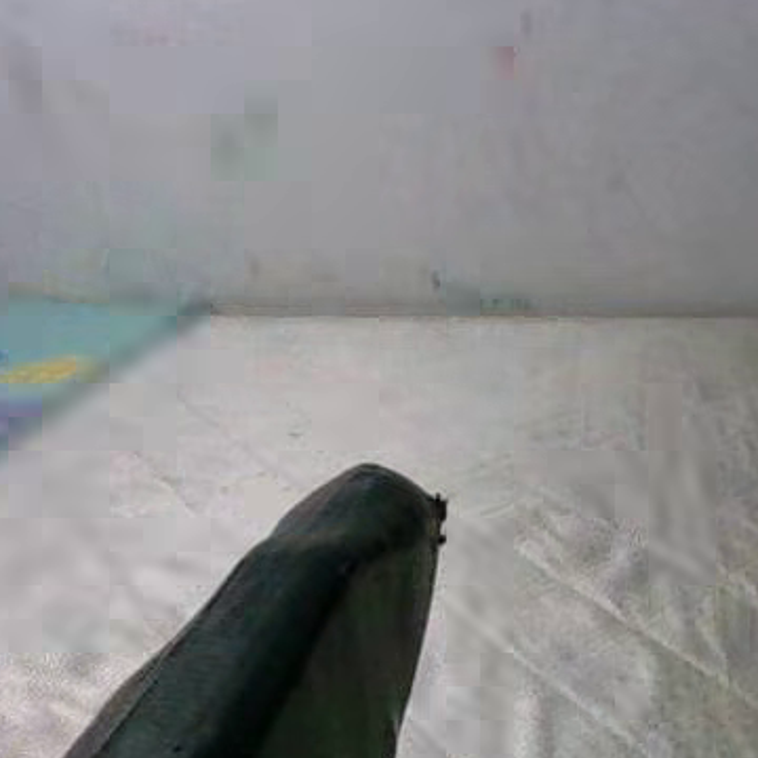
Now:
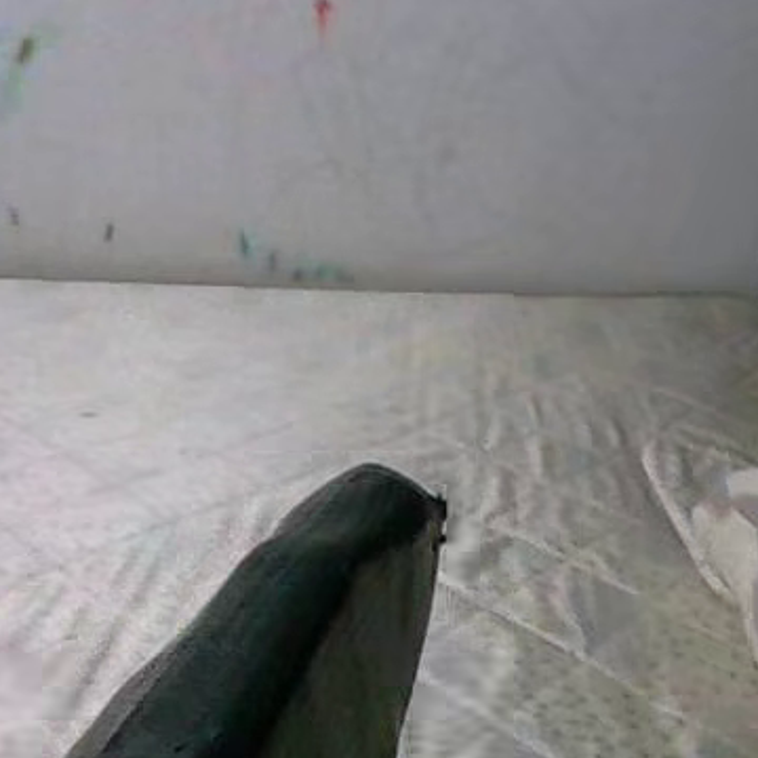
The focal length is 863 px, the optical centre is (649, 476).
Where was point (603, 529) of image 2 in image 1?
[755, 554]
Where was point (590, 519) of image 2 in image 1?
[743, 543]
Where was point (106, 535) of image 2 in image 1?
hidden
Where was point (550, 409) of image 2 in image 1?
[710, 431]
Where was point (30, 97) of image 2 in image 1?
[266, 157]
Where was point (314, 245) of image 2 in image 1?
[497, 276]
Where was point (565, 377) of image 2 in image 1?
[727, 399]
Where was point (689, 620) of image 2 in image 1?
out of view
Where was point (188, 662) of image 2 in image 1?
on the gripper
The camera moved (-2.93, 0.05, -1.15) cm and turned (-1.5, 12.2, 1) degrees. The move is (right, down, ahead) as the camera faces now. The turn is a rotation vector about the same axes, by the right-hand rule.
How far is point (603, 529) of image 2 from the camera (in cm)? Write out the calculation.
Same point in image 1: (755, 554)
Lens distortion: small
With the camera's turn undone = (755, 554) rotated by (1.5, -12.2, -1) degrees = (572, 531)
Disparity in x = 572 - 603 = -31 px
Pixels from centre = 572 - 649 = -77 px
Depth = (focal length × move right - pixels from centre × move ahead) / disparity = (863 × (-2.93) - (-77) × (-1.15)) / (-31) = (-2528.59 - 88.55) / (-31) = -2617.14 / (-31) = 84.4 cm
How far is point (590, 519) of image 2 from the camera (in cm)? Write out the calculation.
Same point in image 1: (743, 543)
Lens distortion: small
With the camera's turn undone = (743, 543) rotated by (1.5, -12.2, -1) degrees = (559, 520)
Disparity in x = 559 - 590 = -31 px
Pixels from centre = 559 - 649 = -90 px
Depth = (focal length × move right - pixels from centre × move ahead) / disparity = (863 × (-2.93) - (-90) × (-1.15)) / (-31) = (-2528.59 - 103.5) / (-31) = -2632.09 / (-31) = 84.9 cm
